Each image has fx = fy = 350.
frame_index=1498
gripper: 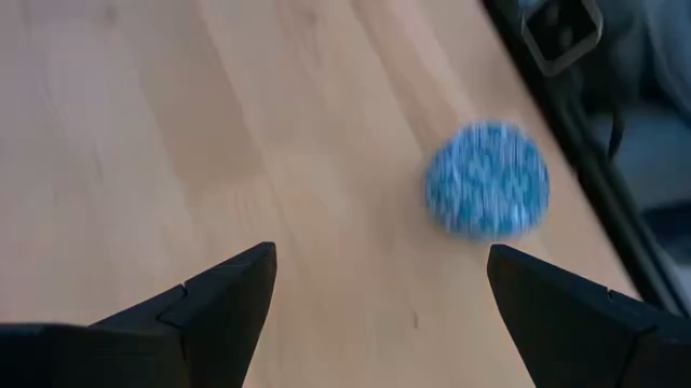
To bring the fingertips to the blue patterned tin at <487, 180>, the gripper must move 5.8 cm to the right, 0.4 cm up and 6.9 cm forward.
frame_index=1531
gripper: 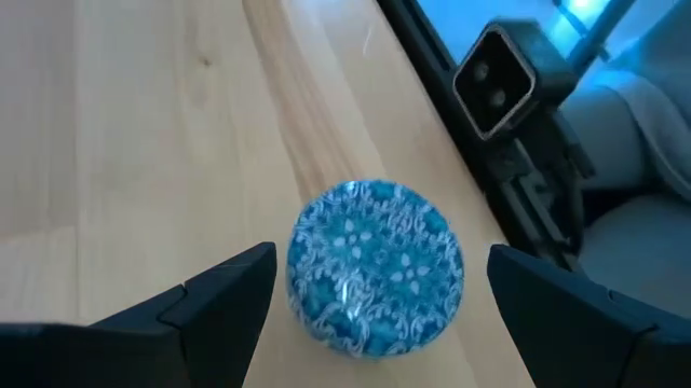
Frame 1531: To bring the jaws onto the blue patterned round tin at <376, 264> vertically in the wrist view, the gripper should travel 0.3 cm down.
